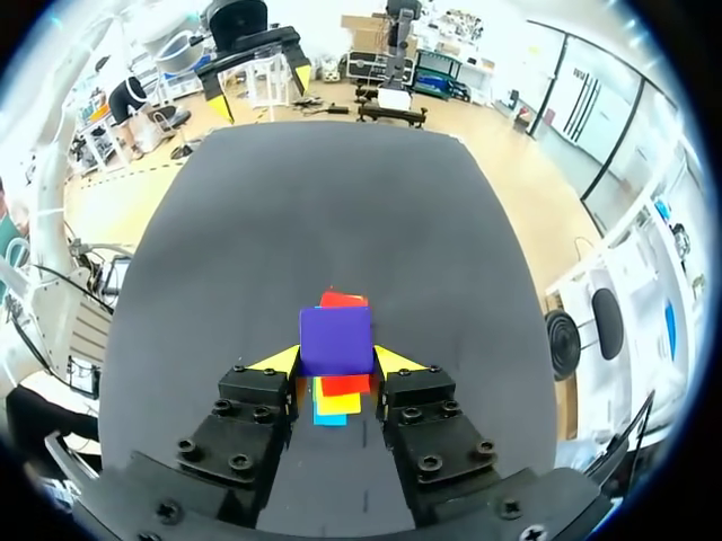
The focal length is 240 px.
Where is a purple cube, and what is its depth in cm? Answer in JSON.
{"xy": [336, 344], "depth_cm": 9.0}
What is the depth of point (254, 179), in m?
0.39
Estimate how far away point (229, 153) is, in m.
0.43
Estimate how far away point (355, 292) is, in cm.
28.7
